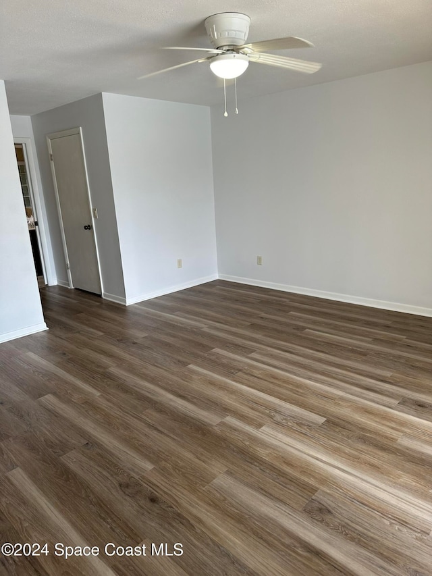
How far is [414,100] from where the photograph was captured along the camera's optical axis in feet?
12.2

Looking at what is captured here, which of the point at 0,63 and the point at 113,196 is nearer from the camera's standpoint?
the point at 0,63

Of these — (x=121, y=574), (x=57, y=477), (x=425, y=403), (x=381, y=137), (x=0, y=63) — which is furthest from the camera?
(x=381, y=137)

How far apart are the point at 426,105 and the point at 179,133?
2.83 meters

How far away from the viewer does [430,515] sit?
171 centimetres

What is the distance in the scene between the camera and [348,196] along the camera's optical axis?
4344 millimetres

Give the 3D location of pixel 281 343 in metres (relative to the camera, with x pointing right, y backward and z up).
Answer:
(0.58, -3.54, -0.49)

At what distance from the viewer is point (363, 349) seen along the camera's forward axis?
10.9 feet

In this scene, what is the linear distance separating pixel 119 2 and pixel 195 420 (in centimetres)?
240

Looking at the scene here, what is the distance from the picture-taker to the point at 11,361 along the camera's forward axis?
346 centimetres

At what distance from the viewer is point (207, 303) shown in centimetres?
481

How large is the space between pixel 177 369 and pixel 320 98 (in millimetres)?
3258

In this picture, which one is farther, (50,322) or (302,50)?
(50,322)

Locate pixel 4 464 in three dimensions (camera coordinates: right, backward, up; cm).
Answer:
(-114, -215, -95)

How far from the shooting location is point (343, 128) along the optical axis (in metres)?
4.23

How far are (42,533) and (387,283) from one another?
12.3 feet

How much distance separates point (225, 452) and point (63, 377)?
62.4 inches

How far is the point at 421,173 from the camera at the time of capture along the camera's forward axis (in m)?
3.80

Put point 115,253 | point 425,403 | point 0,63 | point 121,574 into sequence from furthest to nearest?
point 115,253
point 0,63
point 425,403
point 121,574

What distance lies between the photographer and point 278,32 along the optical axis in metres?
2.71

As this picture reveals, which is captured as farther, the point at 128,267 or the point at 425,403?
the point at 128,267

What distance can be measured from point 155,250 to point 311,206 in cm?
198

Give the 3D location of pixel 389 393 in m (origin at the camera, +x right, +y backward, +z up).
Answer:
(1.15, -2.65, -0.70)
